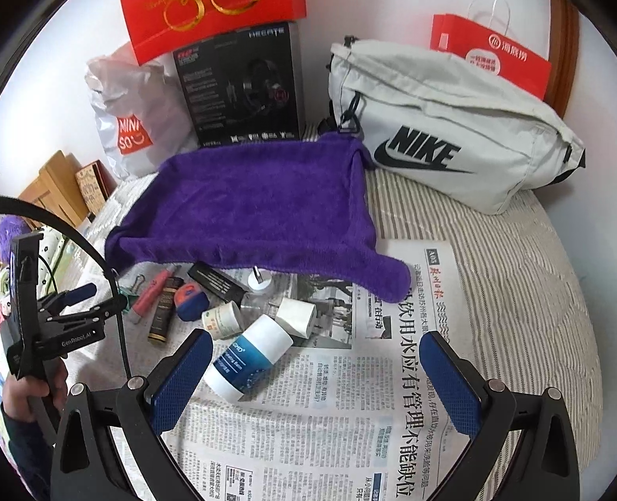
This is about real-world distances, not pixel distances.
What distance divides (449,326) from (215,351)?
224 millimetres

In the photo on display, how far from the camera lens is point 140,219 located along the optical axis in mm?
301

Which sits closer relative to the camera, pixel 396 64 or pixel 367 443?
pixel 367 443

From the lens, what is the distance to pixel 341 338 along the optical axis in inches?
7.96

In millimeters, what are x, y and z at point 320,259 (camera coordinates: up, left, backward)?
(-9, -12, -224)

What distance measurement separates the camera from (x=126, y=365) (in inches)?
7.31

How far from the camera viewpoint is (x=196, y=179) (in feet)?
1.21

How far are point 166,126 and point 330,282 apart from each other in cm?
41.2

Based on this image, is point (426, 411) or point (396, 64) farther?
point (396, 64)

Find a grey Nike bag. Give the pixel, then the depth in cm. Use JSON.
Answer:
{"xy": [448, 131], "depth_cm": 23.8}

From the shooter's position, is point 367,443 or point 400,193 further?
point 400,193

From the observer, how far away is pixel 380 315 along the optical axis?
0.694 feet

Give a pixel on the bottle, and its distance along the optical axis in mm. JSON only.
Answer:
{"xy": [251, 355], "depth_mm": 166}

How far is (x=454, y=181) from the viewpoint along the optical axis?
10.81 inches

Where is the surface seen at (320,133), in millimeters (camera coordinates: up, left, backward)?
(230, -22, -437)

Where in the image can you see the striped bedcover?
[528, 289]

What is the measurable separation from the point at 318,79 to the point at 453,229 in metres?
0.38

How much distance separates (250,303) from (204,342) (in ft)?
0.45

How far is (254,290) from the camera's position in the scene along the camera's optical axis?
0.22m

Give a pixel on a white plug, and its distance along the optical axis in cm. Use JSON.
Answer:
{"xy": [297, 315], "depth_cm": 19.4}

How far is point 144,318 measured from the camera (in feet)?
0.75
